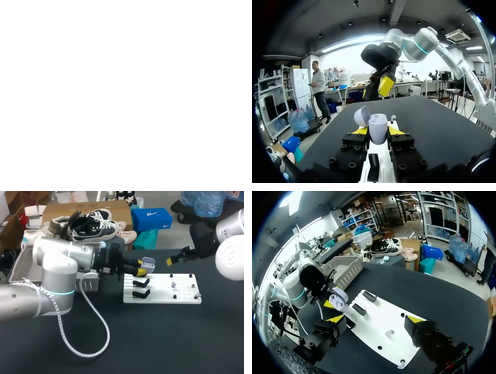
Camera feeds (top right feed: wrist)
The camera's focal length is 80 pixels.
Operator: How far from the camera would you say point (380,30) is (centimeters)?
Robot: 228.1
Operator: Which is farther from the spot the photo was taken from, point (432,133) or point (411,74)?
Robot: point (411,74)
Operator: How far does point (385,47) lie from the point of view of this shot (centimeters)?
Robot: 23.6
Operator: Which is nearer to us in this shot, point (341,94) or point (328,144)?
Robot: point (328,144)
